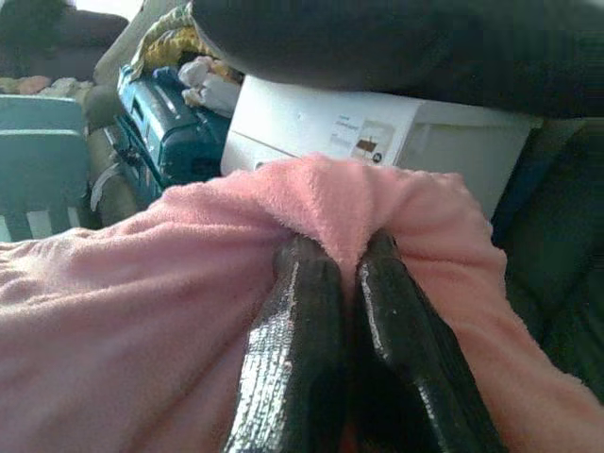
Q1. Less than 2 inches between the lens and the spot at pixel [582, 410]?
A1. no

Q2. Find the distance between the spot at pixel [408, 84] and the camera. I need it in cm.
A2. 42.8 centimeters

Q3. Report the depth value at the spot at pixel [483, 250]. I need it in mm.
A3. 126 millimeters

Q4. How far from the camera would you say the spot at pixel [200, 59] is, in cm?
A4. 78.3 centimeters

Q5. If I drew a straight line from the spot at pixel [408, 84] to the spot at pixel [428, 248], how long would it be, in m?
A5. 0.362 meters

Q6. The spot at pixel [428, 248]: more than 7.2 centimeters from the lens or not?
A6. yes

